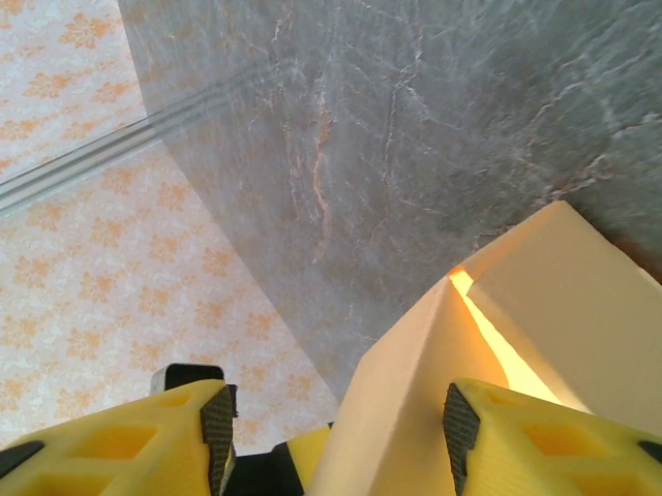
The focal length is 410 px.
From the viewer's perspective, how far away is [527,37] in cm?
9.7

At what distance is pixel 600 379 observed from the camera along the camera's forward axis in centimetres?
8.9

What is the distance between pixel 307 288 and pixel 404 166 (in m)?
0.27

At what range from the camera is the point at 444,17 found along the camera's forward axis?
112 mm

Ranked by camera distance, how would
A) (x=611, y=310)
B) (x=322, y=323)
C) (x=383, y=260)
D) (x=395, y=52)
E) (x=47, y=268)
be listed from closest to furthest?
1. (x=611, y=310)
2. (x=395, y=52)
3. (x=383, y=260)
4. (x=322, y=323)
5. (x=47, y=268)

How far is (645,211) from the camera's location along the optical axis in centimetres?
9.8

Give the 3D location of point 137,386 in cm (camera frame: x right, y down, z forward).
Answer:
(-33.0, 23.8, 66.9)

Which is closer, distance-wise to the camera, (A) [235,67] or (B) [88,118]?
(A) [235,67]

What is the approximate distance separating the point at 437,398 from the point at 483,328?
2.2 cm

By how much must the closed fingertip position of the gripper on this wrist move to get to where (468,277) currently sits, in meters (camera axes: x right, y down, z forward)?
(0.033, -0.027, 0.007)

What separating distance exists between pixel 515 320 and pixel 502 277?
0.01m

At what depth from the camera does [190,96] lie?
1.218 feet

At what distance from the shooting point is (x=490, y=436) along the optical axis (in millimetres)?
67

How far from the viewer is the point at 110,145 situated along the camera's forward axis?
67.6 cm

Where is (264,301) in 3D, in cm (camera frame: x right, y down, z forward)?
(-13.2, 10.6, 75.4)

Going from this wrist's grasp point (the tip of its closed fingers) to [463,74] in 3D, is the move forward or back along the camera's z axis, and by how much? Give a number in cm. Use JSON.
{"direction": "forward", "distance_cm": 2.5}

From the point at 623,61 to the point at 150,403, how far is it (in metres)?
0.12

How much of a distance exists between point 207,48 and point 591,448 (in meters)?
0.29

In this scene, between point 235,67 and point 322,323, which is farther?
point 322,323

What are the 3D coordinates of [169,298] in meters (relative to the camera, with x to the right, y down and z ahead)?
(-0.289, 0.093, 0.702)

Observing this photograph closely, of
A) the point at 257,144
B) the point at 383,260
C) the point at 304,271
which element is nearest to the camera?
the point at 383,260

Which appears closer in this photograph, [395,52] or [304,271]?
[395,52]

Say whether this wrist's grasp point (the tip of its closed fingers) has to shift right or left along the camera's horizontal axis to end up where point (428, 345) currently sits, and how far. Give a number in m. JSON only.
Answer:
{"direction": "right", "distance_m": 0.024}

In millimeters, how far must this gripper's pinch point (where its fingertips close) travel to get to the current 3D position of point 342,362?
404

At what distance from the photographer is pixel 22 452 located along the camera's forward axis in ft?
0.20

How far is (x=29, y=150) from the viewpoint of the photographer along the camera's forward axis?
0.58m

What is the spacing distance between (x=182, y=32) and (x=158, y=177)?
0.47m
